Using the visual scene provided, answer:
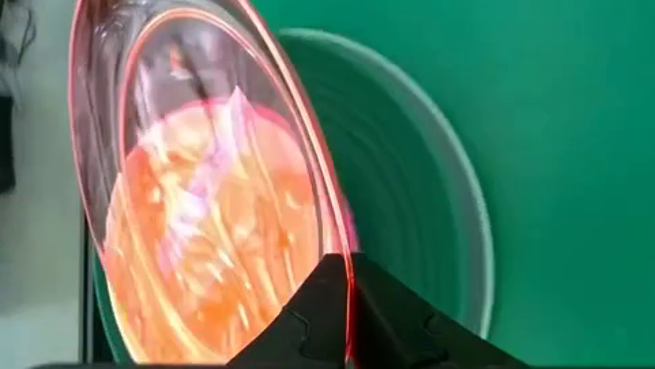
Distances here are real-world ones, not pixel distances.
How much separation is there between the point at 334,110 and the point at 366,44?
0.129 feet

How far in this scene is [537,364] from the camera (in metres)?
0.199

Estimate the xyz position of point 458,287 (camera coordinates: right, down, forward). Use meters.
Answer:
(0.063, 0.050, 0.214)

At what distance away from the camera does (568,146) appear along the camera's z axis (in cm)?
19.6

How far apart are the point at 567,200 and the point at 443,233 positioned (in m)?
0.055

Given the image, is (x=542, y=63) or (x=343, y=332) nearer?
(x=343, y=332)

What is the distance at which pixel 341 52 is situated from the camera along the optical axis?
0.240 m

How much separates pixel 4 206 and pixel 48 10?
3.156 ft

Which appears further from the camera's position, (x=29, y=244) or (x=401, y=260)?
(x=29, y=244)

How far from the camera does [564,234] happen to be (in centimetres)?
19.6

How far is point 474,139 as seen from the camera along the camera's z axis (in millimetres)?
214

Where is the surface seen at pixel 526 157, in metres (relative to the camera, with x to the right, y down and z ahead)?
(0.089, -0.012, 0.204)

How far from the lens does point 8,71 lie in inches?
81.69

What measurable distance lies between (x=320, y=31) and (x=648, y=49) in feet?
0.500

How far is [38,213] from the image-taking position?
76.57 inches

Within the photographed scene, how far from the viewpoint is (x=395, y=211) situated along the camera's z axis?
0.752ft

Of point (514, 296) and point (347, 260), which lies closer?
point (347, 260)
